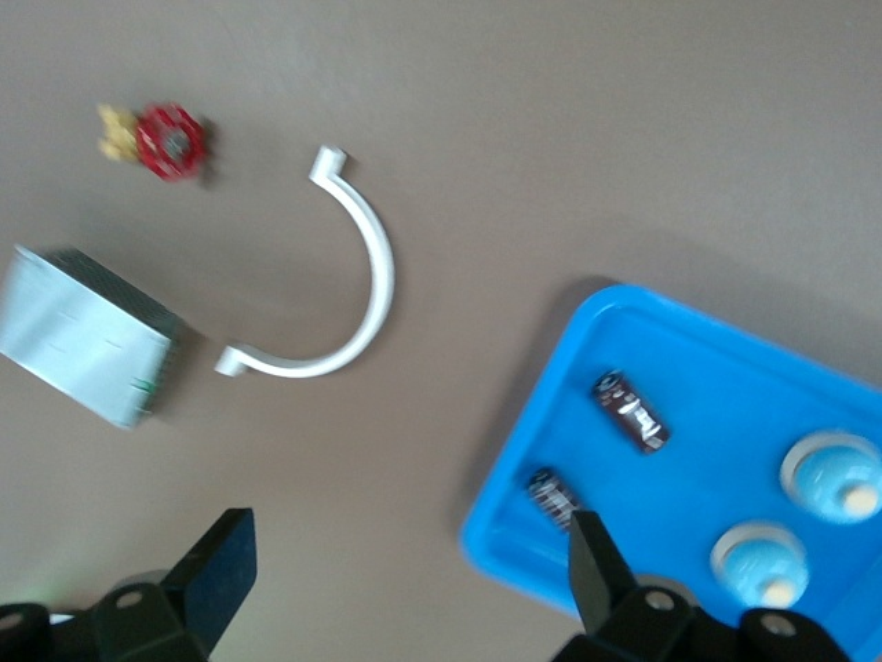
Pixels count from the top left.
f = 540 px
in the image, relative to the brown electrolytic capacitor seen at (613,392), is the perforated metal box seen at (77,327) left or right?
Left.
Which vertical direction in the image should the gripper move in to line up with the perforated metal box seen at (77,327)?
Up.
